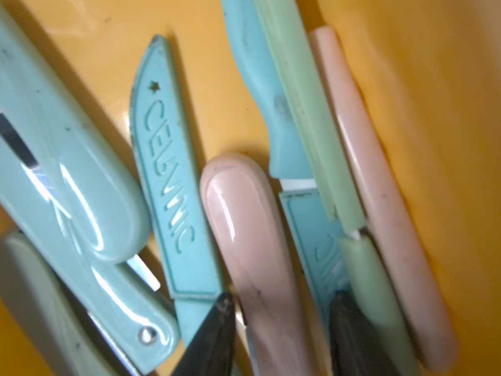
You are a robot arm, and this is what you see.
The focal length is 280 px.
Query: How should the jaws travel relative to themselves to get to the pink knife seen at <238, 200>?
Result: 12 mm to the left, 36 mm up and 9 mm forward, relative to the hand.
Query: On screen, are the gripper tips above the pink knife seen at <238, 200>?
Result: No.
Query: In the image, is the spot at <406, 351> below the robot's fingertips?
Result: Yes.
